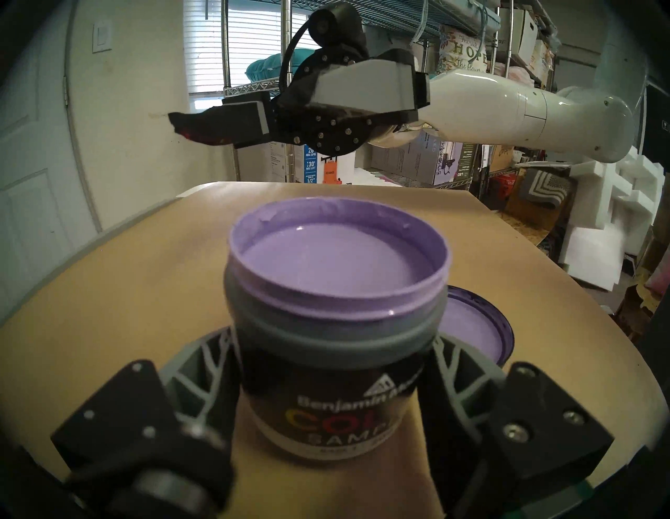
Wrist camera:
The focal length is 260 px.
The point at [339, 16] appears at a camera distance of 15.7 centimetres.
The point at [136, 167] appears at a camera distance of 79.4 centimetres.
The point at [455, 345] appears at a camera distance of 8.9 centimetres.
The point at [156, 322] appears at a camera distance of 14.5 centimetres.
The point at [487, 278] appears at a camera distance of 20.2 centimetres.
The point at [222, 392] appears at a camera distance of 7.3 centimetres.
